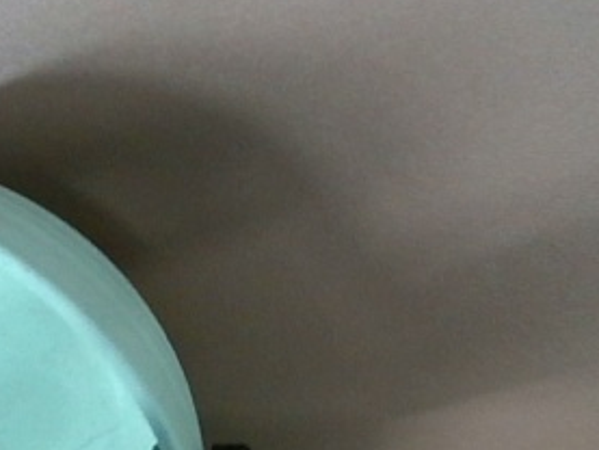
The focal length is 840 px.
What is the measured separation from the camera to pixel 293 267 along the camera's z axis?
0.18 metres

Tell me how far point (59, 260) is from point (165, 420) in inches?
1.28

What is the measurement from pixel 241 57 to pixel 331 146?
0.085ft

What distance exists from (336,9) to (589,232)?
0.226ft

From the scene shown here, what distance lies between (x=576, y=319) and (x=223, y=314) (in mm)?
76

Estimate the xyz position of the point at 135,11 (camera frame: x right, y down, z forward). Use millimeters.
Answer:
(-33, -43, 164)

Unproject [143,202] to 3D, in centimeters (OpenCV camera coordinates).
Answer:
(-3.4, -0.5, 17.9)

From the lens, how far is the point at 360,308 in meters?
0.18

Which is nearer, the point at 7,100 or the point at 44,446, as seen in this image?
the point at 7,100

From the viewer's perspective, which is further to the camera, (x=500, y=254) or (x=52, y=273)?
(x=500, y=254)

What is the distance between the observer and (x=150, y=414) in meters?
0.13

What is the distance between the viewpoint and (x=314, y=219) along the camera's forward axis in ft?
0.58

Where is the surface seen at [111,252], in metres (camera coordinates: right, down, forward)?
(-0.042, 0.006, 0.183)

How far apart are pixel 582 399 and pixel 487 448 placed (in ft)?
0.08

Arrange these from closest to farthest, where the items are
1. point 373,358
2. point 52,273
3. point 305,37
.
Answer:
point 52,273 < point 305,37 < point 373,358

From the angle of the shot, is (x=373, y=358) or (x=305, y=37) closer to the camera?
(x=305, y=37)

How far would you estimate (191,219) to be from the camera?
0.18m

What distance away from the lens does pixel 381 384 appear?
0.624ft

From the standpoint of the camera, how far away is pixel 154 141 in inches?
6.83

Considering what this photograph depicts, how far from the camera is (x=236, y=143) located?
172 mm

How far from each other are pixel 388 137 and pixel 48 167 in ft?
0.24

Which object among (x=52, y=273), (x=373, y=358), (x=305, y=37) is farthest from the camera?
(x=373, y=358)

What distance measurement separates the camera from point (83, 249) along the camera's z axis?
6.16 inches
